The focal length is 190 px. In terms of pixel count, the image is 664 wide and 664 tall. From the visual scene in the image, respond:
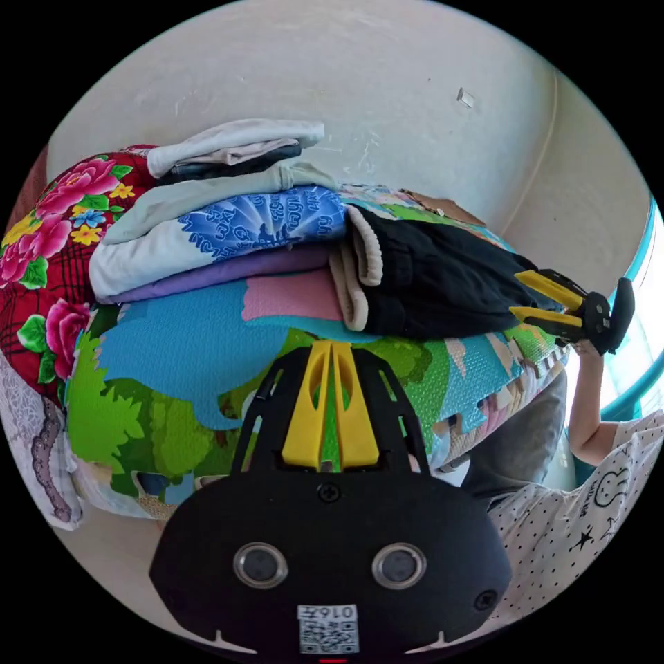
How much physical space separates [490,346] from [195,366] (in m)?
0.423

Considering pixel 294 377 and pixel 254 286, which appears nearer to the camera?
pixel 294 377

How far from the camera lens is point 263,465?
0.185 feet

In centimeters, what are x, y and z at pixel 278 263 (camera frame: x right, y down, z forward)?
(-8.2, -11.1, 27.0)

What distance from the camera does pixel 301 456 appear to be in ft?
0.198

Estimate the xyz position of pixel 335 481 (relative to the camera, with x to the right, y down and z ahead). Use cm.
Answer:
(0.0, 4.2, 4.8)

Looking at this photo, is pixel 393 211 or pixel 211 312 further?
pixel 393 211

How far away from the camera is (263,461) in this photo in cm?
5.7

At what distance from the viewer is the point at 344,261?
26.2cm

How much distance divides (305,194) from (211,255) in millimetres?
144

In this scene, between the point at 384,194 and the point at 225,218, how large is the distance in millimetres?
874

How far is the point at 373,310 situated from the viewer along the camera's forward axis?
0.733 feet

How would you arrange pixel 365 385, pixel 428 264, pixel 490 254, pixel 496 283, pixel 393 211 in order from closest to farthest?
pixel 365 385
pixel 428 264
pixel 496 283
pixel 490 254
pixel 393 211

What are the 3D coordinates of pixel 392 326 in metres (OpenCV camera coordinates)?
(0.072, -0.014, 0.231)

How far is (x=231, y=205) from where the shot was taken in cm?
18.2

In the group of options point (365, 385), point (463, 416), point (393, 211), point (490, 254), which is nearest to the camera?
point (365, 385)

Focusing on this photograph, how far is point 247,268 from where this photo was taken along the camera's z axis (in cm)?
25.6

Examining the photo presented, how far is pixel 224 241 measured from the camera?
0.629ft

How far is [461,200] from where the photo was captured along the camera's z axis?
974 millimetres

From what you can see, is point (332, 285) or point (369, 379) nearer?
point (369, 379)

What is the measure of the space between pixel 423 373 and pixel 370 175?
3.418 feet

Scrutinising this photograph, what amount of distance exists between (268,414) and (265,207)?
0.226m

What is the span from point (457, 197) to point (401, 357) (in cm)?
142.1
